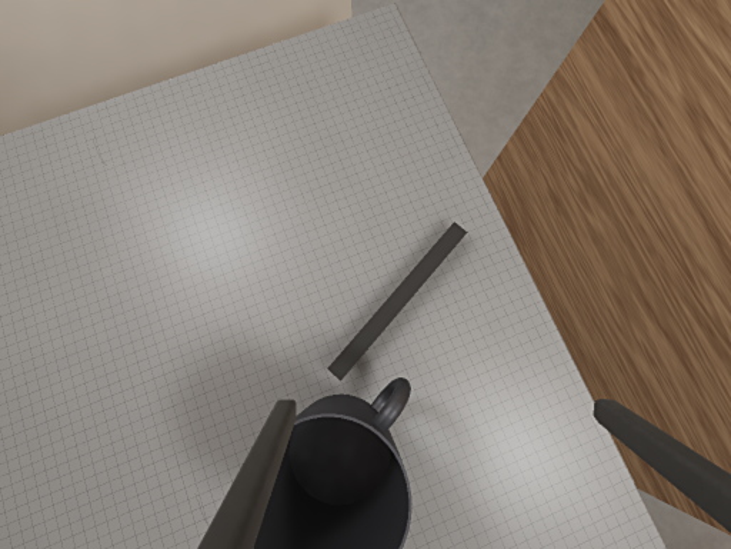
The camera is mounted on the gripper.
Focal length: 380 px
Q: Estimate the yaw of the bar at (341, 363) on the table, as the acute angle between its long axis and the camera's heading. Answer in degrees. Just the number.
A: 40
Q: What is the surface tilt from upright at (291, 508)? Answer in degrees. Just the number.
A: 1
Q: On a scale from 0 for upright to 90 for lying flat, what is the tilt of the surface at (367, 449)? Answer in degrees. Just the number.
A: 90
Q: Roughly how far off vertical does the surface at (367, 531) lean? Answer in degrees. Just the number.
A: 1
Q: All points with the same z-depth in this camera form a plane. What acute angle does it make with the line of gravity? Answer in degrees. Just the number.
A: 79
